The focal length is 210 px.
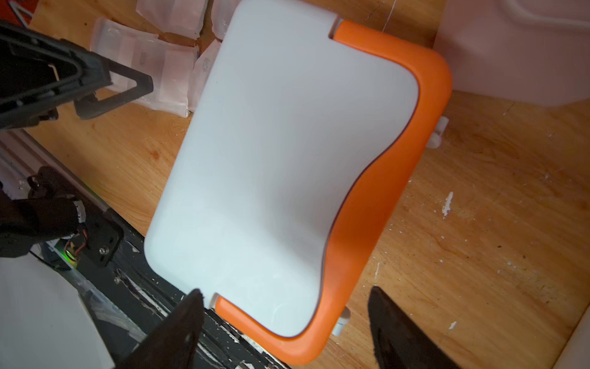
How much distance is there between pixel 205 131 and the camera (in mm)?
143

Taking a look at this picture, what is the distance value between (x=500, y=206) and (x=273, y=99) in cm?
29.3

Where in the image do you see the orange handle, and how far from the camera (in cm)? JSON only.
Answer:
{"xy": [400, 177], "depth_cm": 12.8}

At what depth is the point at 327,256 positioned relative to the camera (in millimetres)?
134

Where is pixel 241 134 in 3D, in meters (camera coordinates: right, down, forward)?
(-0.036, -0.032, 0.139)

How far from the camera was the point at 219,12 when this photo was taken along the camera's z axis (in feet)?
0.998

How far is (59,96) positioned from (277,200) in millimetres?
151

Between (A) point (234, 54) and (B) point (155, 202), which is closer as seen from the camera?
(A) point (234, 54)

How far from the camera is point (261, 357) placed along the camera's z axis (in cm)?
31.1

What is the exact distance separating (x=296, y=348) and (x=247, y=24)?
0.203 metres

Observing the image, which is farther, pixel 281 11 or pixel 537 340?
pixel 537 340

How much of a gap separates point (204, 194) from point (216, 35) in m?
0.274

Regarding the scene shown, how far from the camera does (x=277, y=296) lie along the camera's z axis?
139 mm

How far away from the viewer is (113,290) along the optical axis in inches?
13.53

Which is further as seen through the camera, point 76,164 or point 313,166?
point 76,164

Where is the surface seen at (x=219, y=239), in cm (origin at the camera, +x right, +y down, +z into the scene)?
(-5.2, 3.5, 14.3)

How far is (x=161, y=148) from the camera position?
1.069ft

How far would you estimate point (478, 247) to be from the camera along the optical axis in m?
0.262
